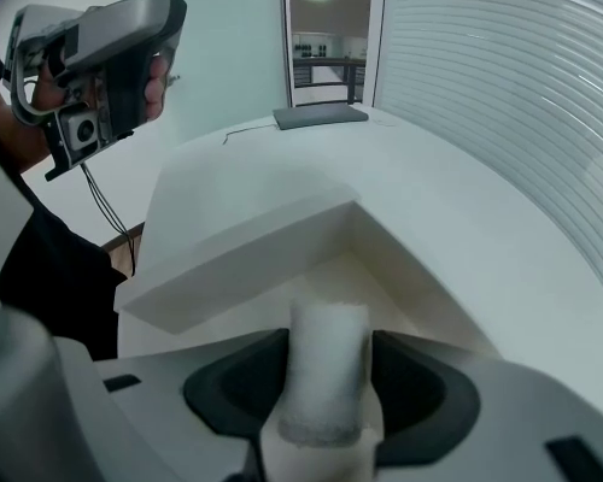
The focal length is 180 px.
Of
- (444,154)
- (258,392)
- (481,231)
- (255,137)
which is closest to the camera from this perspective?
(258,392)

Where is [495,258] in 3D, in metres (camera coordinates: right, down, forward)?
(0.202, 0.018, 0.129)

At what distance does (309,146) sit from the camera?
310 millimetres

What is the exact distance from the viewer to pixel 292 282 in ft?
0.492

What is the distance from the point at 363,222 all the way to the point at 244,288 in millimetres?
102

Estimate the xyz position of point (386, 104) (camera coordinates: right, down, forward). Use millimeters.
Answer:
(260, -444, 464)

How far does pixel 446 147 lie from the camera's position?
0.970 feet

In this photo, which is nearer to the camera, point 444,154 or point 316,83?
point 444,154

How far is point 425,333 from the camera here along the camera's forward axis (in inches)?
4.16

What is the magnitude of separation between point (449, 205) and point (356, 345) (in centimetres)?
21.1

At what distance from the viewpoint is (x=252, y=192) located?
0.234 metres

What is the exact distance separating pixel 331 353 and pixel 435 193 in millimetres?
237

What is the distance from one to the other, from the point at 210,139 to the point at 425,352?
54.6 centimetres

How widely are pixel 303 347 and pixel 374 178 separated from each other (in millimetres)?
223

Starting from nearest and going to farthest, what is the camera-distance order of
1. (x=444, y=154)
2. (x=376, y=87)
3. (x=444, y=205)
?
(x=444, y=205) → (x=444, y=154) → (x=376, y=87)

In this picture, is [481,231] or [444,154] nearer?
[481,231]

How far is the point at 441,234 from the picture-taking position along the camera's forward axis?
158 mm

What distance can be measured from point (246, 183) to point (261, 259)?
16.0cm

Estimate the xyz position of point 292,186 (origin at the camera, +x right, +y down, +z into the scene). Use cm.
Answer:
(-1.2, -7.1, 23.2)

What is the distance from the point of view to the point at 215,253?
0.112m

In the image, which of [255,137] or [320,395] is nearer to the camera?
[320,395]

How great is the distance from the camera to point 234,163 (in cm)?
29.7

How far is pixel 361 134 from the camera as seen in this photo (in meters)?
0.339
